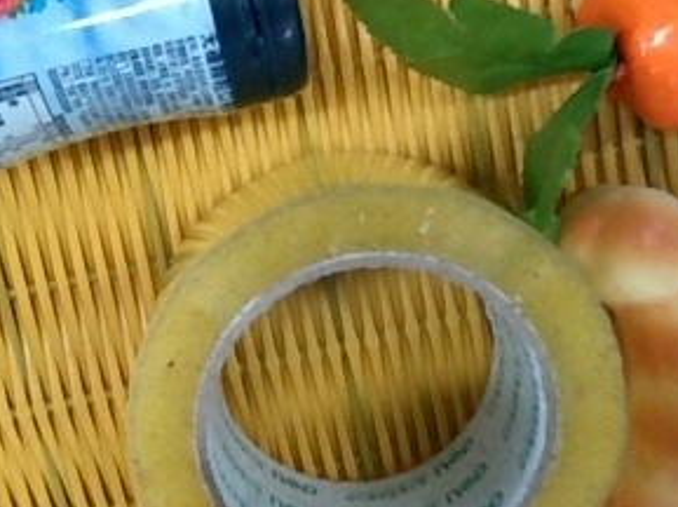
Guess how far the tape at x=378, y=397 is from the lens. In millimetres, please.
257 millimetres

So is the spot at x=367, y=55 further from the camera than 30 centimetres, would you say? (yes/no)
no

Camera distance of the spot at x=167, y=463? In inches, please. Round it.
8 inches

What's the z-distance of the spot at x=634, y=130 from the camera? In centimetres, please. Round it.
24 centimetres

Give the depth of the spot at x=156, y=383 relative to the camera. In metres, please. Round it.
0.20 metres

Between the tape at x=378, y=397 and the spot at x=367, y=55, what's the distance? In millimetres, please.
94 millimetres

